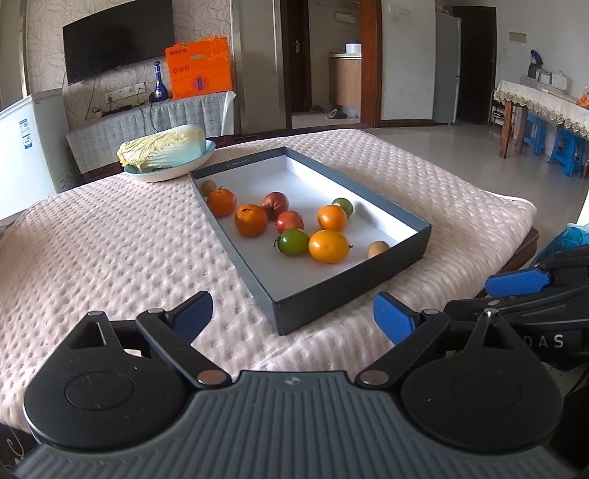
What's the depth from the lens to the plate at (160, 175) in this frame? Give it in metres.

Around 0.460 m.

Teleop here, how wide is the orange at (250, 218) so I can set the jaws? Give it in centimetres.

It measures about 3.8 cm.

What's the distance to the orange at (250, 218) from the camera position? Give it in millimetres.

Roughly 300 mm.

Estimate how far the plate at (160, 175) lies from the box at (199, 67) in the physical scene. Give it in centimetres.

141.1 cm or so.

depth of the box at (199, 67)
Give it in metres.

Roughly 1.453 m from the viewpoint.

